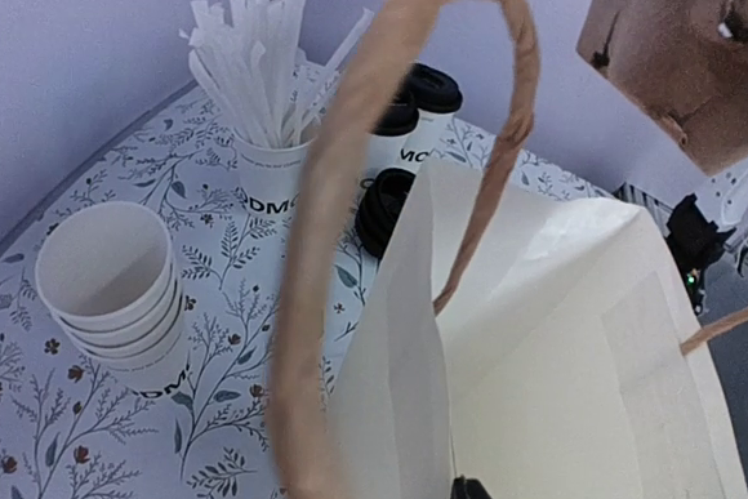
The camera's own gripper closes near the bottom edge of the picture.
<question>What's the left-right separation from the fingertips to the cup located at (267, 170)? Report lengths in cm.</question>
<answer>12.2 cm to the left</answer>
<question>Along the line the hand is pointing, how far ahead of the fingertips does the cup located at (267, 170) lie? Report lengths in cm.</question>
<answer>33.6 cm</answer>
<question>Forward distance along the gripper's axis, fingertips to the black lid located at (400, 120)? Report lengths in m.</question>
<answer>0.405 m</answer>
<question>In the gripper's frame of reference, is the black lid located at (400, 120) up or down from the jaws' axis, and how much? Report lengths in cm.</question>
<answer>4.3 cm up</answer>
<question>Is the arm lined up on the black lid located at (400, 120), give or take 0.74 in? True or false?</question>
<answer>false</answer>
